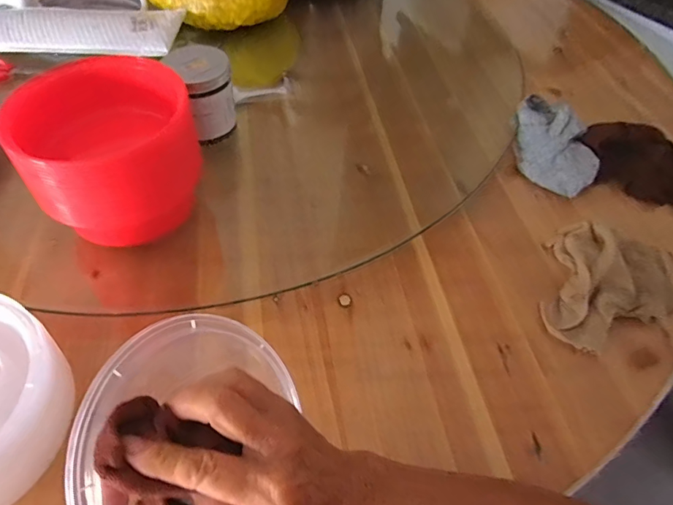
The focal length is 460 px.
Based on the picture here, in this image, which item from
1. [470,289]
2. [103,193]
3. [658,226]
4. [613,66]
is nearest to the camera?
[103,193]

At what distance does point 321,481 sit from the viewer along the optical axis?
25.2 cm

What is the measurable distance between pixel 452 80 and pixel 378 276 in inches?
16.41

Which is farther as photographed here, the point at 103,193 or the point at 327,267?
the point at 327,267

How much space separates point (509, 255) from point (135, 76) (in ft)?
1.449

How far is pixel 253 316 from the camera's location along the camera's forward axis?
0.456 m

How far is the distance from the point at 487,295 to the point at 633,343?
132mm

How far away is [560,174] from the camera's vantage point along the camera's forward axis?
1.914ft

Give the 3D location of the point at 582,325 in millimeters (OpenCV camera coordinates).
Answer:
(232, 71, 463)

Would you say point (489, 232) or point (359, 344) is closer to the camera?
point (359, 344)

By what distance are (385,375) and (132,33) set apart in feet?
2.039

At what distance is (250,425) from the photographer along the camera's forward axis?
0.236 meters

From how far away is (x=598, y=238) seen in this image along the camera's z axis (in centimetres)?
51.8

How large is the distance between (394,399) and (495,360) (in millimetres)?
105

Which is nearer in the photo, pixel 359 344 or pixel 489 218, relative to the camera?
pixel 359 344

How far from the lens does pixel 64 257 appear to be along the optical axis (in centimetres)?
48.8

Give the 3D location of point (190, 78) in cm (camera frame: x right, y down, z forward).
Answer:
(-17.1, -20.1, 51.7)

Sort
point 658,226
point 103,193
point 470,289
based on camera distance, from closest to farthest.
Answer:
1. point 103,193
2. point 470,289
3. point 658,226

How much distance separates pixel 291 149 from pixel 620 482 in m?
1.122

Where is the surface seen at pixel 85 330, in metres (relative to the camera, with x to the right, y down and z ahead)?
(-0.256, 0.079, 0.435)

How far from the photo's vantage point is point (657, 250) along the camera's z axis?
52.8 centimetres

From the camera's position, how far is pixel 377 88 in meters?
0.727

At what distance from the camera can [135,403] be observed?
9.51 inches
